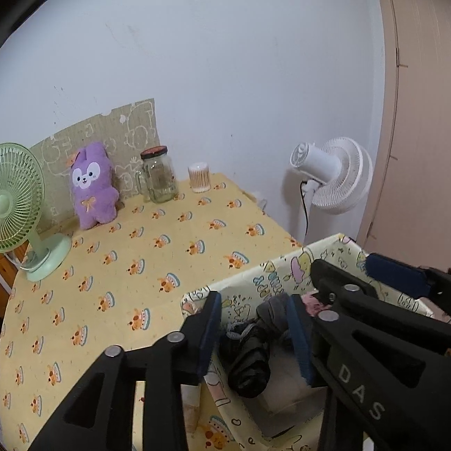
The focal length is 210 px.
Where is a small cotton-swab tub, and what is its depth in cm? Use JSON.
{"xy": [199, 178], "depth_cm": 54.0}
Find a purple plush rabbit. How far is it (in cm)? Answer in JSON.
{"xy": [92, 184], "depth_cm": 41.1}
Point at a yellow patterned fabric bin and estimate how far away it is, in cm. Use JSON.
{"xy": [278, 274], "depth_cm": 21.6}
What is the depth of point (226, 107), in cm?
56.4
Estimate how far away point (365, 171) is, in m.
0.58
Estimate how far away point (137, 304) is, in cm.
28.4
